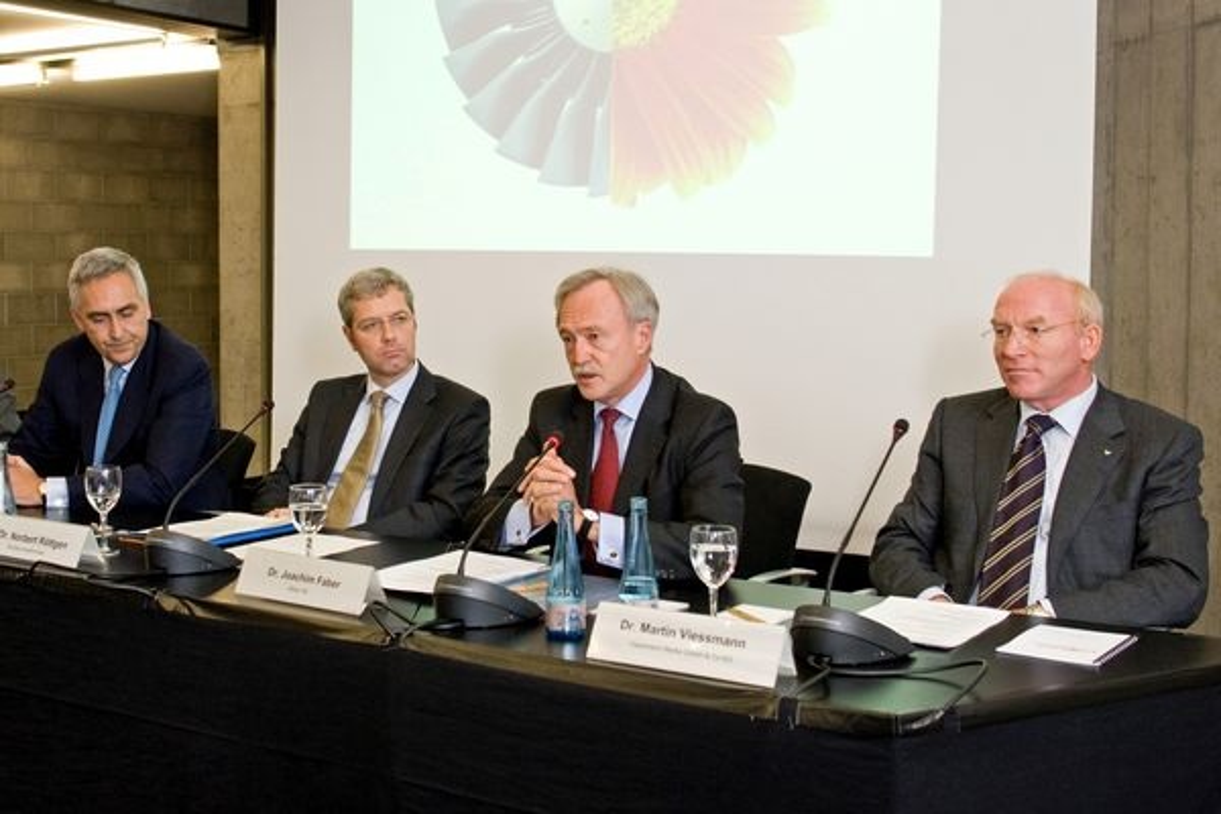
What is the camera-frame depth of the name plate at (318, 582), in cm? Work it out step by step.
Edge pixels: (240, 569), (384, 595)
Real size parallel to the image plane ~ 23.8 cm
Apparent size = sqrt((384 - 240)**2 + (595 - 569)**2) = 146 px
Focal length ~ 1580 px
Depth = focal length * real size / apparent size = 1580 * 23.8 / 146 = 257.6 cm
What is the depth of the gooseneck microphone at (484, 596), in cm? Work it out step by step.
Edge pixels: (549, 436), (530, 622)
Real size parallel to the image plane ~ 28.3 cm
Apparent size = sqrt((549 - 530)**2 + (622 - 436)**2) = 187 px
Depth = focal length * real size / apparent size = 1580 * 28.3 / 187 = 239.1 cm
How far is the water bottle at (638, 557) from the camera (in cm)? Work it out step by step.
Edge pixels: (638, 496), (638, 605)
Real size parallel to the image plane ~ 16.9 cm
Apparent size = 605 - 496 = 109 px
Depth = focal length * real size / apparent size = 1580 * 16.9 / 109 = 245.0 cm
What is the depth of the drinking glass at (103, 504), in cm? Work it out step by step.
Edge pixels: (103, 465), (103, 556)
Real size parallel to the image plane ~ 17.6 cm
Apparent size = 556 - 465 = 91 px
Depth = focal length * real size / apparent size = 1580 * 17.6 / 91 = 305.6 cm
